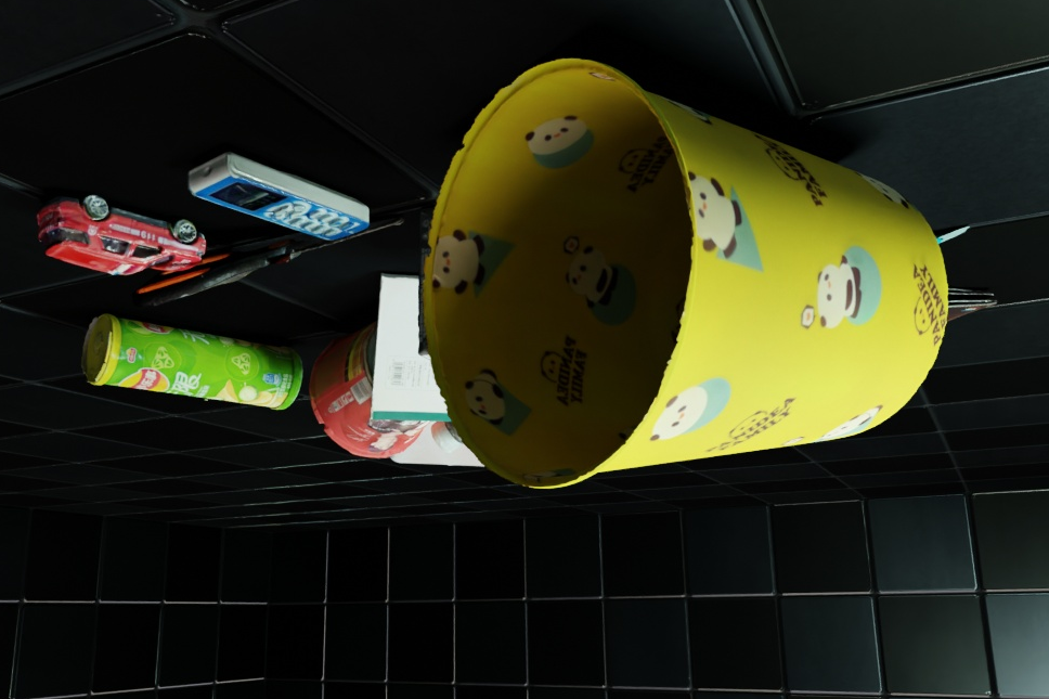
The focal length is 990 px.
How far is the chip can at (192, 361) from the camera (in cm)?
104.2
